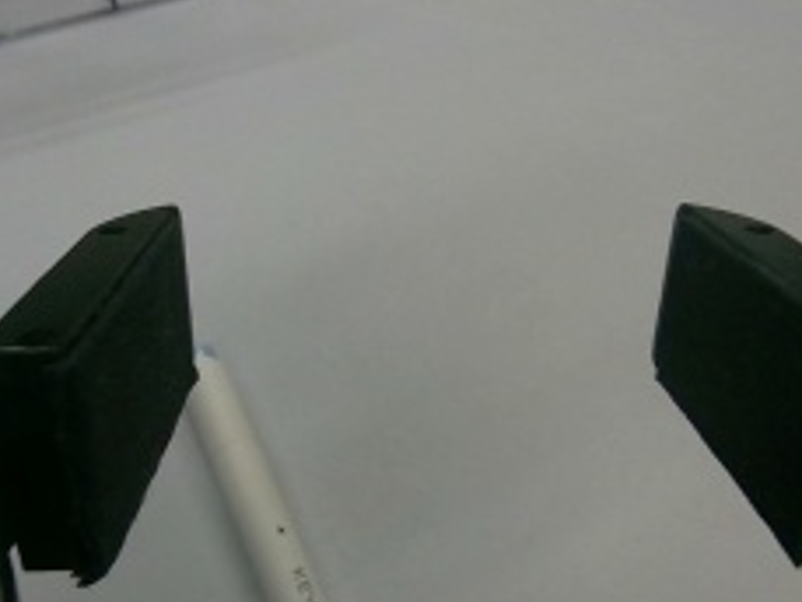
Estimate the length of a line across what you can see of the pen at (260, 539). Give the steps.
Actual span ≈ 1.4 cm
Opposite edges: (242, 547), (293, 526)
Span in pixels = √((293 − 242)² + (547 − 526)²) = 55 px
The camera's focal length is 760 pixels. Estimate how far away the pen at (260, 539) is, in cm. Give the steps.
Depth = focal length × actual span ÷ span in pixels = 760 × 1.4 ÷ 55 = 19.3 cm
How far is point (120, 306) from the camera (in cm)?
8.2
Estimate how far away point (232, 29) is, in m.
0.266
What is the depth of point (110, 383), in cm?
8.0
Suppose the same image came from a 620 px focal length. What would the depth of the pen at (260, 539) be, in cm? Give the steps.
Depth = focal length × actual span ÷ span in pixels = 620 × 1.4 ÷ 55 = 15.8 cm
